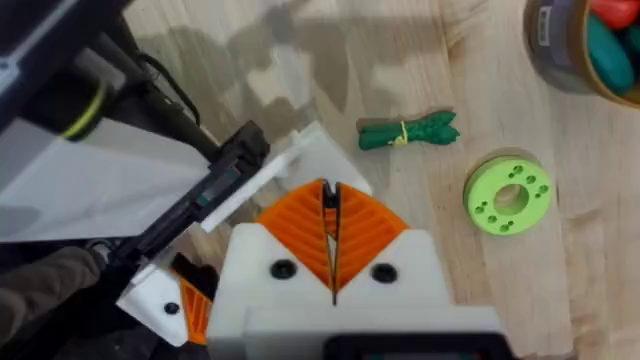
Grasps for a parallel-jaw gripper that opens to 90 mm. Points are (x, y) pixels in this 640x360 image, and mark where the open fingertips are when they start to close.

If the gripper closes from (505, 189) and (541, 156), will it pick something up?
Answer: Yes

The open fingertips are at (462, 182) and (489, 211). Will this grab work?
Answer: No

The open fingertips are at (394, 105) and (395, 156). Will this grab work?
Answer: Yes

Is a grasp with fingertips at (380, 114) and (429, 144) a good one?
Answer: No

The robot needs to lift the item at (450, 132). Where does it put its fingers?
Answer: [[403, 148], [405, 109]]

